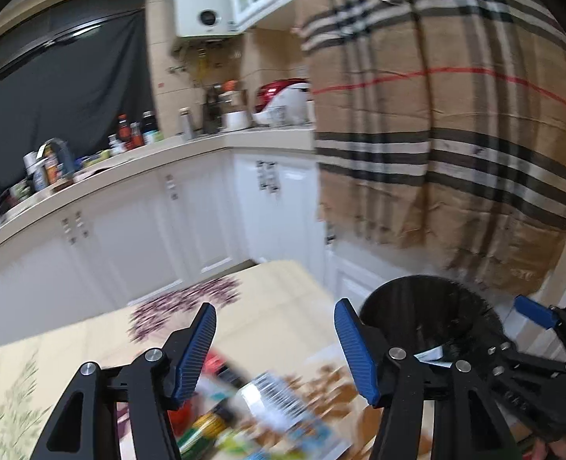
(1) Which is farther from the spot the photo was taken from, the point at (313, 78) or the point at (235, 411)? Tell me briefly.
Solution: Farther: the point at (313, 78)
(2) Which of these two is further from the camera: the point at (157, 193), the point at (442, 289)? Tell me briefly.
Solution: The more distant is the point at (157, 193).
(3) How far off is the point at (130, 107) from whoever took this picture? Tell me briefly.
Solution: Estimated at 116.1 cm.
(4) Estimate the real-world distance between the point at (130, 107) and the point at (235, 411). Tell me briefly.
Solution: ~166.2 cm
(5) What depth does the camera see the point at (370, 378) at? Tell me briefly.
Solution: Estimated at 6.6 cm.
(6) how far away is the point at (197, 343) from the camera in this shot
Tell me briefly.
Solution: 8.5 cm from the camera.
